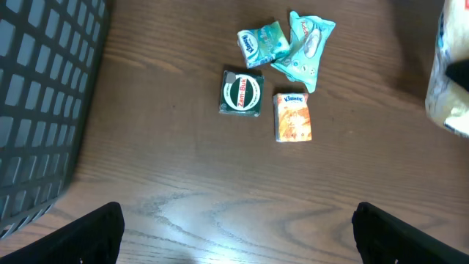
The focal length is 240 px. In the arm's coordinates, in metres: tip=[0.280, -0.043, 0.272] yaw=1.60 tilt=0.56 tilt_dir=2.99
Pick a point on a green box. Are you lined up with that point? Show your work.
Green box: at (243, 84)
Going straight down, the gripper lands at: (215, 170)
Gap right in the image ~ 0.040 m
Gap up in the image ~ 0.130 m
Image right, in the arm's axes = (cos(yaw), sin(yaw)) = (cos(1.60), sin(1.60)) = (-0.029, 1.000)
Image up, in the arm's axes = (-sin(yaw), cos(yaw)) = (-1.000, -0.029)
Move = gap right * image right + gap up * image up = 0.040 * (-0.029, 1.000) + 0.130 * (-1.000, -0.029) = (-0.131, 0.036) m
New position = tip + move = (0.280, -0.043) + (-0.131, 0.036) = (0.149, -0.007) m
Length of the move = sqrt((-0.131)**2 + 0.036**2) = 0.136 m
Lined up (within 0.02 m)? 0.136 >= 0.02, so no
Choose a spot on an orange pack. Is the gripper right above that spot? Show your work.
Orange pack: at (292, 111)
Going straight down, the gripper lands at: (215, 170)
Gap right in the image ~ 0.112 m
Gap up in the image ~ 0.091 m
Image right, in the arm's axes = (cos(yaw), sin(yaw)) = (cos(1.60), sin(1.60)) = (-0.029, 1.000)
Image up, in the arm's axes = (-sin(yaw), cos(yaw)) = (-1.000, -0.029)
Move = gap right * image right + gap up * image up = 0.112 * (-0.029, 1.000) + 0.091 * (-1.000, -0.029) = (-0.094, 0.109) m
New position = tip + move = (0.280, -0.043) + (-0.094, 0.109) = (0.186, 0.066) m
Length of the move = sqrt((-0.094)**2 + 0.109**2) = 0.144 m
Lined up (within 0.02 m)? 0.144 >= 0.02, so no
